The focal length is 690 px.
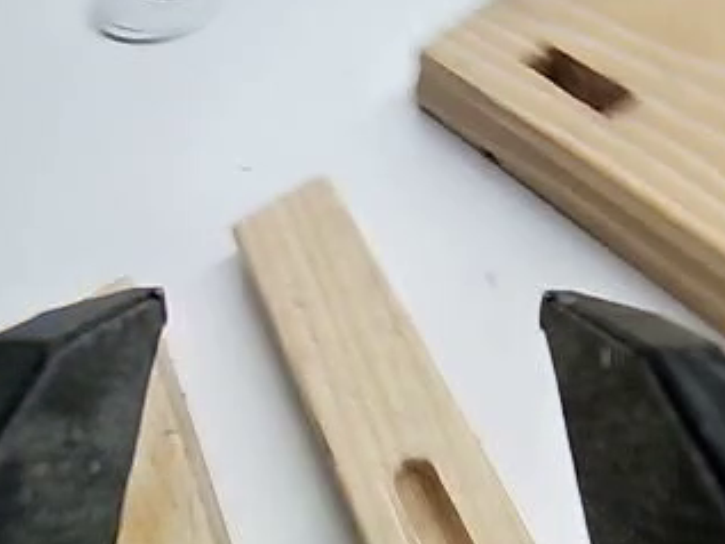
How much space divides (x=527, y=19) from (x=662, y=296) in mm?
107

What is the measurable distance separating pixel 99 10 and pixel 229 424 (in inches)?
8.39

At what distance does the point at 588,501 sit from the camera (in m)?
0.088

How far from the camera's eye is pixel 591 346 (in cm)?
8.4

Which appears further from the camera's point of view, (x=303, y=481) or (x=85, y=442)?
(x=303, y=481)

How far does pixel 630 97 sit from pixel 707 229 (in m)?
0.054

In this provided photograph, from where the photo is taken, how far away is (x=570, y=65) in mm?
234

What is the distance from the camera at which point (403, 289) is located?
21.8 cm

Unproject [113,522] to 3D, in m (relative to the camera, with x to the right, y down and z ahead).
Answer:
(-0.030, 0.030, 0.082)

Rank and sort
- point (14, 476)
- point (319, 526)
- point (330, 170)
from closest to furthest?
point (14, 476)
point (319, 526)
point (330, 170)

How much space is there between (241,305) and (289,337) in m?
0.034

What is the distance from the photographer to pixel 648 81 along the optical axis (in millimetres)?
224

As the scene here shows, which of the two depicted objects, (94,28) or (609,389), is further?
(94,28)

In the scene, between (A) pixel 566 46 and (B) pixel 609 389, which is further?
(A) pixel 566 46

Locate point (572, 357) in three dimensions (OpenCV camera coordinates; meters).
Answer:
(0.027, 0.011, 0.091)

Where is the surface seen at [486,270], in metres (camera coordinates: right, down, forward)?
(0.039, 0.000, 0.219)

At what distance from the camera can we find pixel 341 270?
0.200 m

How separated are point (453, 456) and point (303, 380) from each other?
0.142 feet

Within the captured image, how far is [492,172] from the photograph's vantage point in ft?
0.788

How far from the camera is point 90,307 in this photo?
0.282 feet

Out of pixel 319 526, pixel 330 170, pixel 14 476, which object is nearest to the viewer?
pixel 14 476

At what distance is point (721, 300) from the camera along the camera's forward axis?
196 millimetres
